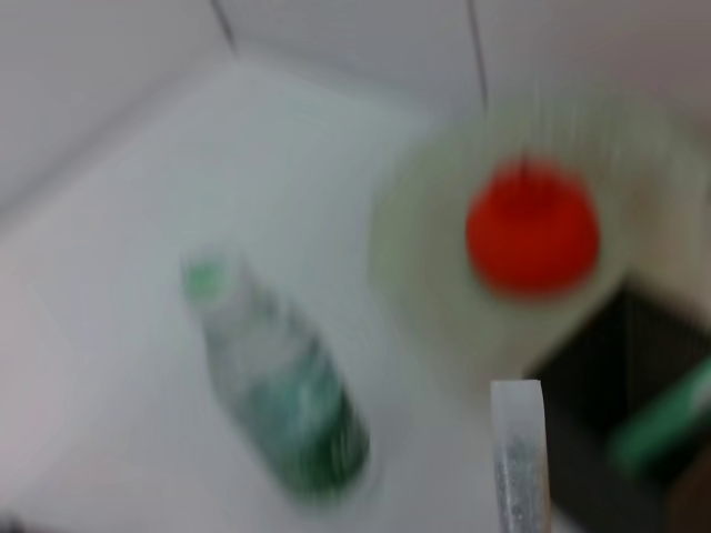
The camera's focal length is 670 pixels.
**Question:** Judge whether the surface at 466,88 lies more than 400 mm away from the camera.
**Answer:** yes

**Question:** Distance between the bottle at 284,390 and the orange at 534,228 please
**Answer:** 199 mm

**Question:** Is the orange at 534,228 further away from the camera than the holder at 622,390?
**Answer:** yes

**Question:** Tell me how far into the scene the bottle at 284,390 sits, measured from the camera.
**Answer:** 326 mm

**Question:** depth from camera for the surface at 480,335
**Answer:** 464 mm

